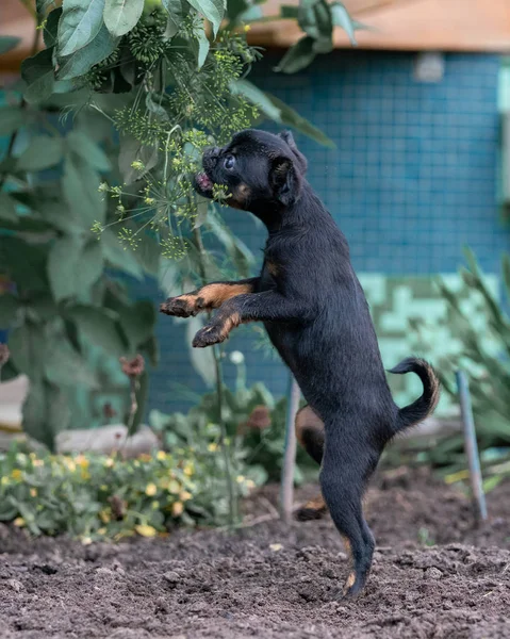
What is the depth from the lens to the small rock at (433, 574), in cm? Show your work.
Edges: (424, 572), (443, 575)
Physical size across the line of sight ≈ 6.6 cm
Apparent size = √((443 − 424)² + (575 − 572)²) = 19 px
Focal length ≈ 910 px
Depth = focal length × physical size / apparent size = 910 × 6.6 / 19 = 316.1 cm
